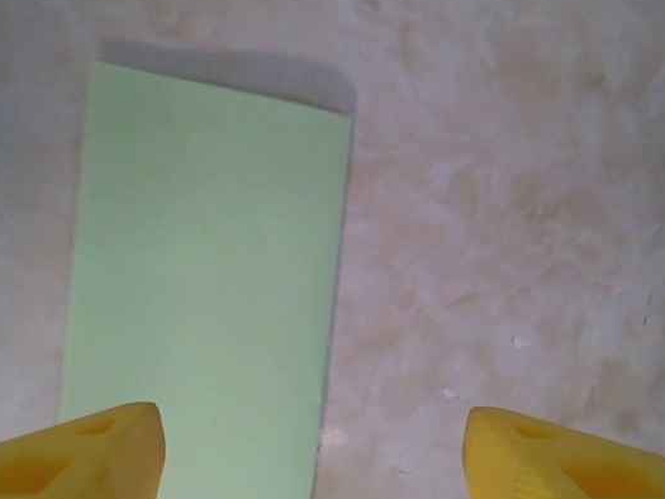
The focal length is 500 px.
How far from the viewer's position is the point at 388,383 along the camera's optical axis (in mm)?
228

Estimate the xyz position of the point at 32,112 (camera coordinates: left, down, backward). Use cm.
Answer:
(9.5, -4.3, -15.2)

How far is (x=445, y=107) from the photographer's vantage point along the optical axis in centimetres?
23.3

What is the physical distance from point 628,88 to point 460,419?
217 mm

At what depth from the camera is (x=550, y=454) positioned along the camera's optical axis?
0.07 metres

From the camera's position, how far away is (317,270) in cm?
20.6

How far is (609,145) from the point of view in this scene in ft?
0.96

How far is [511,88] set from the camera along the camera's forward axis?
0.826 ft

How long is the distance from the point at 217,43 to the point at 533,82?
0.17 meters

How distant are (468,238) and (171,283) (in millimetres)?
142

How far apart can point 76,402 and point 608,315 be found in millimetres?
290

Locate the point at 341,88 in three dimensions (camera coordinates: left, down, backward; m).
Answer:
(-0.004, -0.066, -0.205)

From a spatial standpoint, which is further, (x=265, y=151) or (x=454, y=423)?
(x=454, y=423)

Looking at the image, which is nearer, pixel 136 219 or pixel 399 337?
pixel 136 219

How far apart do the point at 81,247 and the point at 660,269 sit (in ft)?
1.11

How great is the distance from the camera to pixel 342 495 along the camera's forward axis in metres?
0.22

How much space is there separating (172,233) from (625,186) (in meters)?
0.27

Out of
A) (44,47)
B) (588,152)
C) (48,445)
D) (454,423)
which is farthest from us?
(588,152)

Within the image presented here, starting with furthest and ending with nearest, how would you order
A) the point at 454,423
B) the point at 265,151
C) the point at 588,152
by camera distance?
1. the point at 588,152
2. the point at 454,423
3. the point at 265,151

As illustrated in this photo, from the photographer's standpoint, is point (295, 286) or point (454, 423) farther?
point (454, 423)

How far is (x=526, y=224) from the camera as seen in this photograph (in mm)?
264

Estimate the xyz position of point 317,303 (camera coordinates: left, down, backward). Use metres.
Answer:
(0.006, 0.022, -0.207)

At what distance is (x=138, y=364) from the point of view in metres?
0.17
